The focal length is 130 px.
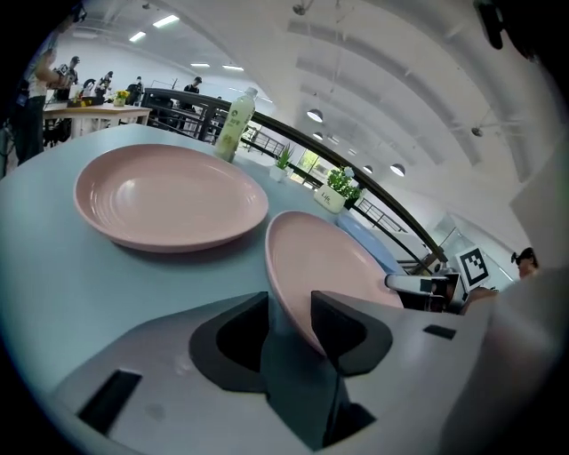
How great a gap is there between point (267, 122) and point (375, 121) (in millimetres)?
4708

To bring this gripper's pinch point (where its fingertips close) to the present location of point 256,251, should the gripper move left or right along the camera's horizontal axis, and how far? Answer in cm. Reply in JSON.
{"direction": "left", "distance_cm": 4.3}

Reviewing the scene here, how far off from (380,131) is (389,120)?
0.692m

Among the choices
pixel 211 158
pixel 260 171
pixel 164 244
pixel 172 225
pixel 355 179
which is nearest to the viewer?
pixel 164 244

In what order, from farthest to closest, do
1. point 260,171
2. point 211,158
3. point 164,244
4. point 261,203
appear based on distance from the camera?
1. point 260,171
2. point 211,158
3. point 261,203
4. point 164,244

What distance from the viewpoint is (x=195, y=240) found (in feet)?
0.281

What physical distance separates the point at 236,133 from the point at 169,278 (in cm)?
36.4

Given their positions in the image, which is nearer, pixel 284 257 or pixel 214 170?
pixel 284 257

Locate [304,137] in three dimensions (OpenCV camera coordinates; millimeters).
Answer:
(120, -602, 809)

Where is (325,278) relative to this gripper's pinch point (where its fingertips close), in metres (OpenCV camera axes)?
(0.039, 0.010, 0.041)

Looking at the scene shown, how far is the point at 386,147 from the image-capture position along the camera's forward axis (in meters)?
3.944

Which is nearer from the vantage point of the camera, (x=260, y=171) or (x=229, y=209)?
(x=229, y=209)

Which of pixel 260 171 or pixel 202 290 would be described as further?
pixel 260 171

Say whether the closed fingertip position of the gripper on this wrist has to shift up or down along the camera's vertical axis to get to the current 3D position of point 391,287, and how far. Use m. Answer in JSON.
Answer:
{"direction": "down", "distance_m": 0.040}

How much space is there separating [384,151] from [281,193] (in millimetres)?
6071

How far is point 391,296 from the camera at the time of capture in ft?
0.509

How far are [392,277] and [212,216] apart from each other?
0.270 m

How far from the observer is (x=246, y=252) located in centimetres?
14.4

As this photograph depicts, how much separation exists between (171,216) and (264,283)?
0.396ft

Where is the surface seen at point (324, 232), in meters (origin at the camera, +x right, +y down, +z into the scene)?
(0.059, 0.010, 0.207)

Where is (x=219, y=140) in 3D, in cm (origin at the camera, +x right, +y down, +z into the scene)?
(-18.3, -23.1, 30.5)

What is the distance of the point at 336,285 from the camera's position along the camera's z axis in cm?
14.8

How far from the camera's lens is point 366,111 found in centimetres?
308.6

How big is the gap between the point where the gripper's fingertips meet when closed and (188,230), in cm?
11.6

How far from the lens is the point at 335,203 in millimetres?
499

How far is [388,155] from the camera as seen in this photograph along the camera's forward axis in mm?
4184

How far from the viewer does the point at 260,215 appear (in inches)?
6.45
